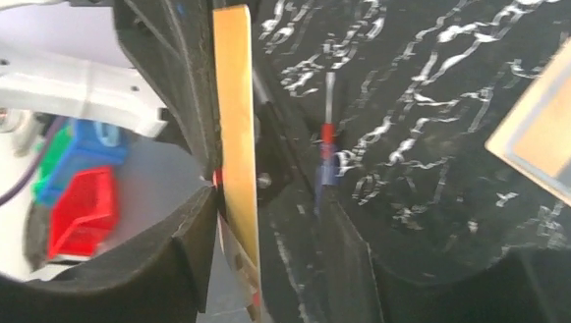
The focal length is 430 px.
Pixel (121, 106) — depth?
Somewhere near 17.1 in.
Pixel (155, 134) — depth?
Somewhere near 18.3 in.
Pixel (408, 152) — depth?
Somewhere near 16.0 in.
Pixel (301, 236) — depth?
Somewhere near 19.0 in.
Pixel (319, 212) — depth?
Somewhere near 18.3 in.
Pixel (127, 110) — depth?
Somewhere near 17.3 in.
